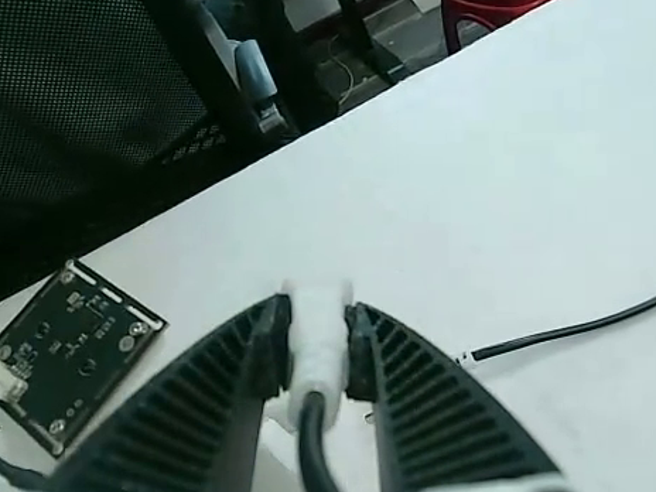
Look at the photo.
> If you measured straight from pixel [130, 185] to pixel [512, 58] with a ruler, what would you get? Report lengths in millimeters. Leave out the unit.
364
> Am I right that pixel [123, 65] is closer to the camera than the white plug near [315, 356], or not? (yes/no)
no
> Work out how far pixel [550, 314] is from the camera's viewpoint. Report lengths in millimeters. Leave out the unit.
281
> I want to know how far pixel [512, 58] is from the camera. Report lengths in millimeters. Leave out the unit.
398
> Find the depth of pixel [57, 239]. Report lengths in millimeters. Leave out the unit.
612
